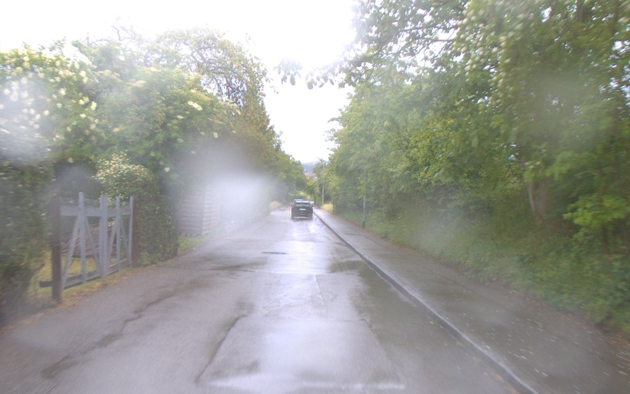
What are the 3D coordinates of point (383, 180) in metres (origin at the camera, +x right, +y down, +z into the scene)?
(3.20, -0.76, 30.54)

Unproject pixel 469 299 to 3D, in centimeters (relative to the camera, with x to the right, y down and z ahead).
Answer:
(232, 146, 975)

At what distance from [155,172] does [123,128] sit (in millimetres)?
1201

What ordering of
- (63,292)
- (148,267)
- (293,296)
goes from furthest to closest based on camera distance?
(148,267) > (293,296) > (63,292)

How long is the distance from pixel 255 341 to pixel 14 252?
9.53 ft

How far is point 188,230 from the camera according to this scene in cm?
2411

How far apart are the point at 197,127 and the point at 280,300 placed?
20.3 feet

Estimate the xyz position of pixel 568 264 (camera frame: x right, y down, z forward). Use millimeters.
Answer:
(3772, 963, 9696)

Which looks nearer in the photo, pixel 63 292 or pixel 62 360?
pixel 62 360

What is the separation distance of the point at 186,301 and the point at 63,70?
27.4ft

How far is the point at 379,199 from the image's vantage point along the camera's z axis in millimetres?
32107

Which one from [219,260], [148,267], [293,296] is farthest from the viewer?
[219,260]

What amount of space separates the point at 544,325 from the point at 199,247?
14.1 m

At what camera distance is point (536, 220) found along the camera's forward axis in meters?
12.7

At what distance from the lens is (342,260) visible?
58.5ft

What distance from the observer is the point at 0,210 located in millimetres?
6933

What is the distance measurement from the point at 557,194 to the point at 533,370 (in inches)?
208

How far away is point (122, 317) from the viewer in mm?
8284

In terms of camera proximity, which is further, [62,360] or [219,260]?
[219,260]

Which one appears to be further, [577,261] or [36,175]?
[577,261]

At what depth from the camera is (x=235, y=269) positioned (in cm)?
1453

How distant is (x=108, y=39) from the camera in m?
15.7

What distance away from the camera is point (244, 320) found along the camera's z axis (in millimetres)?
8251
